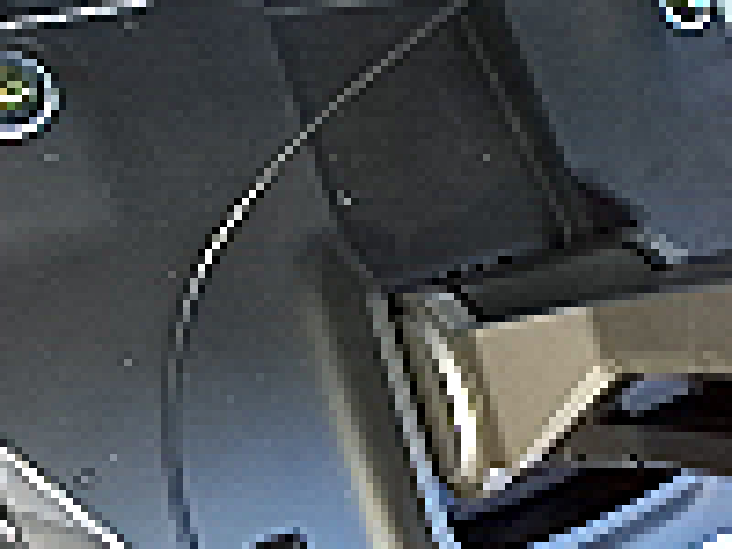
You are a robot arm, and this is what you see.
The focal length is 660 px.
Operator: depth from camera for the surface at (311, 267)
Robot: 429 millimetres.
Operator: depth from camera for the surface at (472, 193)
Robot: 509 millimetres.
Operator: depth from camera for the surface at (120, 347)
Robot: 387 millimetres.
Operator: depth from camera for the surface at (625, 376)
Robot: 259 millimetres.
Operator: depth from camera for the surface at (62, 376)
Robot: 375 millimetres.
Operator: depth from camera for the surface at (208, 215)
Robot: 422 millimetres.
